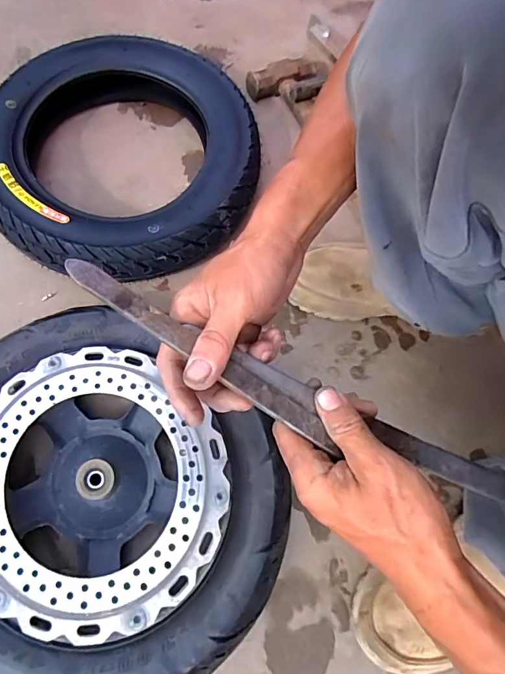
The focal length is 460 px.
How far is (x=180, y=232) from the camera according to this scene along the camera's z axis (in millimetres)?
550

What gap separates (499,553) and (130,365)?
1.195ft

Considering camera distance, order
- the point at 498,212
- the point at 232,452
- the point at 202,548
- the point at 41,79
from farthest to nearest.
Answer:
the point at 41,79, the point at 232,452, the point at 202,548, the point at 498,212

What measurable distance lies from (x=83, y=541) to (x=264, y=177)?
0.540m

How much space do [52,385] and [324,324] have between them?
350 millimetres

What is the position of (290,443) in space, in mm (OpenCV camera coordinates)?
(21, 71, 326)

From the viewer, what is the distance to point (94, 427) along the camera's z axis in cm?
51.0

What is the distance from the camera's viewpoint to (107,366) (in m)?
0.469

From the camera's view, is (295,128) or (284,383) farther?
(295,128)

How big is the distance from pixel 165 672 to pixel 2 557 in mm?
174

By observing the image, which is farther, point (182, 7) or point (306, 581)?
point (182, 7)

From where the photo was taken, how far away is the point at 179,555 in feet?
1.396

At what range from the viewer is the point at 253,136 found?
613 millimetres

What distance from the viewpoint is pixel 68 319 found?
499 millimetres

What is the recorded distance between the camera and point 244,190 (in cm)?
59.0

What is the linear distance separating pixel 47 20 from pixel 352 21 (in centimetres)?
54.1

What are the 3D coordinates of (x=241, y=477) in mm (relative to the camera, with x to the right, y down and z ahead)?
(-17, 141, 482)

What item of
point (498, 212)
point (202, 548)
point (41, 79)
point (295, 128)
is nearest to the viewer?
point (498, 212)

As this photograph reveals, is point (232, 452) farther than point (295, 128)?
No

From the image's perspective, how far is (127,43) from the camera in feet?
2.091

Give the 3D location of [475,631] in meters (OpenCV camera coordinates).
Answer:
(0.116, 0.158, 0.283)

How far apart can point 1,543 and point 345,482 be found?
317mm

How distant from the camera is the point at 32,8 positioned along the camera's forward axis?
73.7 cm
